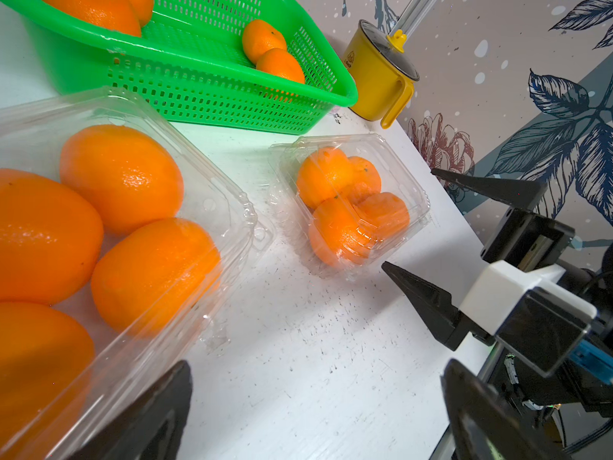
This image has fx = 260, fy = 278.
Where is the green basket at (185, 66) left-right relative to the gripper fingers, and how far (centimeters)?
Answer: 10.9 cm left
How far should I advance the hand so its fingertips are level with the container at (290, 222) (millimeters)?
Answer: approx. 222 mm
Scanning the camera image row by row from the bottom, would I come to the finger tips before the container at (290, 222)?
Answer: yep
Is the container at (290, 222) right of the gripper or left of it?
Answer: left
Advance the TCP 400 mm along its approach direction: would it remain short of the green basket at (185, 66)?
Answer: nope
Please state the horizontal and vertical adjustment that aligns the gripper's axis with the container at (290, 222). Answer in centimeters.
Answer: 3.1 cm left and 5.3 cm down
